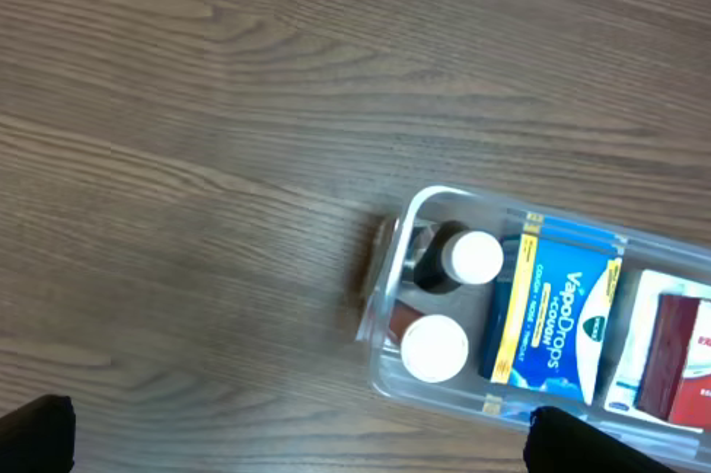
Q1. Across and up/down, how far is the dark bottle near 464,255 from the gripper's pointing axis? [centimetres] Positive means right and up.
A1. [9.1, -4.2]

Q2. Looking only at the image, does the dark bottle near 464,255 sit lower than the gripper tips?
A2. no

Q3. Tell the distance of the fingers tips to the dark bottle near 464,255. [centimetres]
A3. 19.2

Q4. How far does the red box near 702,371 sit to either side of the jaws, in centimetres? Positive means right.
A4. 27.0

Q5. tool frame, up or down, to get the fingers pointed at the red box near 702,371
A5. down

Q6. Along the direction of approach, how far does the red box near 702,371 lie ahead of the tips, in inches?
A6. 7.0

